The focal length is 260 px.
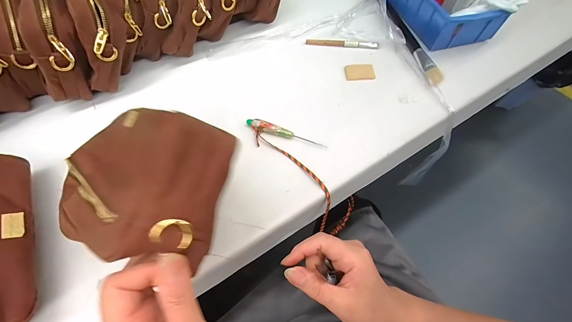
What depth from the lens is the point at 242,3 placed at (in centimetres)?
43.1

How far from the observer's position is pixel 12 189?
275 millimetres

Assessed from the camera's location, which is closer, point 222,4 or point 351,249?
point 351,249

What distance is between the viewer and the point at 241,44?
467mm

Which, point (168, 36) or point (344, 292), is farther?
point (168, 36)

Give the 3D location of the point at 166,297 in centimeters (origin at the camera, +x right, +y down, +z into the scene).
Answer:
(-7.8, 8.9, 16.8)

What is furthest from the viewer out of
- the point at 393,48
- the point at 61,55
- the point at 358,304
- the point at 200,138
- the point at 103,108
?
the point at 393,48

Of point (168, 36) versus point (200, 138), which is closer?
point (200, 138)

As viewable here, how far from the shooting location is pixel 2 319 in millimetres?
217

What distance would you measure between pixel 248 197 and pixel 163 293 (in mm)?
160

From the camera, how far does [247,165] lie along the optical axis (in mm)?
340

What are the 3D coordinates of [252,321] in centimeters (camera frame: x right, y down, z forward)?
(-6.4, 30.6, 48.9)

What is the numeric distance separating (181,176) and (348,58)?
0.384 m

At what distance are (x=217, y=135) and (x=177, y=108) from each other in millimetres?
251

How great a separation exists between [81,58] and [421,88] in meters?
0.488

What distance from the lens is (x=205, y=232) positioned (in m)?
0.186

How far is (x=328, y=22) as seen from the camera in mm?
497

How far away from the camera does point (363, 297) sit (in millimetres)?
232

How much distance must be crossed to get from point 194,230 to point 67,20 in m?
0.334

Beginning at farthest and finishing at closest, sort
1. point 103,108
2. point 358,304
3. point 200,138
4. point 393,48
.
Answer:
point 393,48
point 103,108
point 358,304
point 200,138

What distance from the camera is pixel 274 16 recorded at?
1.584 ft

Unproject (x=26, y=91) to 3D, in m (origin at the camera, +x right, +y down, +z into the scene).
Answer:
(-0.369, -0.099, 0.365)
